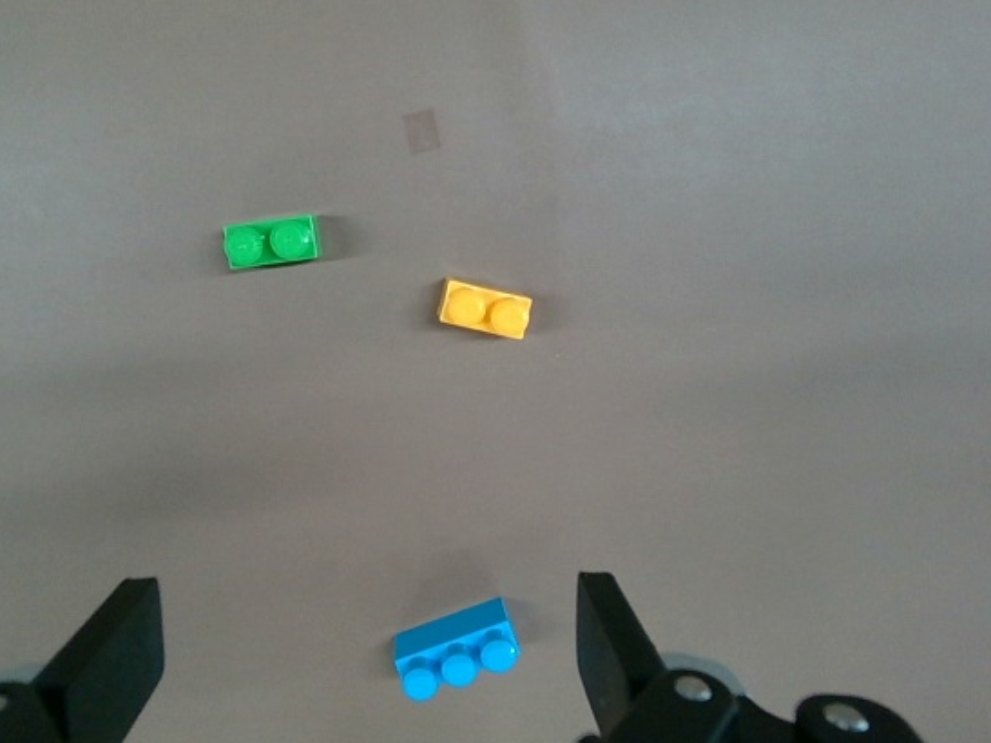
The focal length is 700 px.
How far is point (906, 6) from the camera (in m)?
0.52
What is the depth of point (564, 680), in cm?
58.3
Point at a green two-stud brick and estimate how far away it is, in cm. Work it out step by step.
Location: (272, 241)
Edge pixels: (224, 248), (318, 236)
Size in the image = sqrt((318 - 224)**2 + (248 - 236)**2) = 95 px
True size ~ 6.4 cm
Distance from the camera = focal length * true size / size in the image = 700 * 6.4 / 95 = 47.2 cm
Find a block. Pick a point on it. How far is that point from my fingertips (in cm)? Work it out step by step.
Where the fingertips would meet: at (372, 588), depth ~ 16.4 cm
Block: at (466, 642), depth ~ 53.3 cm
Ahead = object depth - fingertip depth = 53.3 - 16.4 = 36.9 cm
Right of the fingertips ~ 4.8 cm
Down from the fingertips ~ 18.1 cm
Total distance = sqrt(ahead**2 + right**2 + down**2) = sqrt(36.9**2 + 4.8**2 + 18.1**2) = 41.4 cm
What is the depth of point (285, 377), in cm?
54.5
